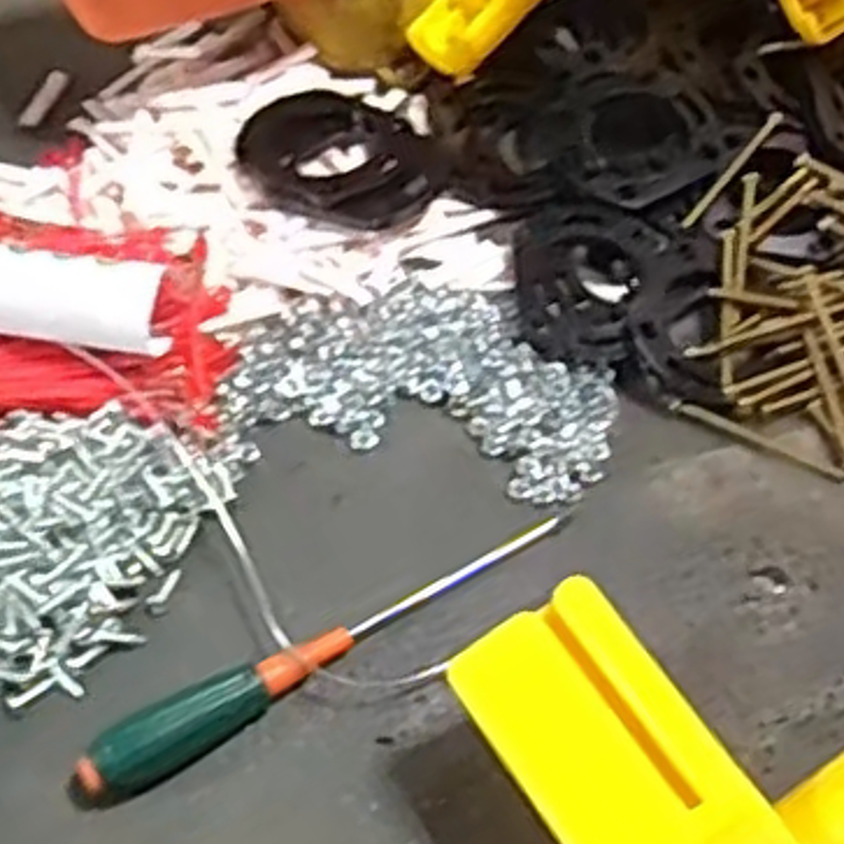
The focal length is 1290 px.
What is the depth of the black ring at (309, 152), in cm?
42.3
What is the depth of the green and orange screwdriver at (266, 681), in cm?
35.1
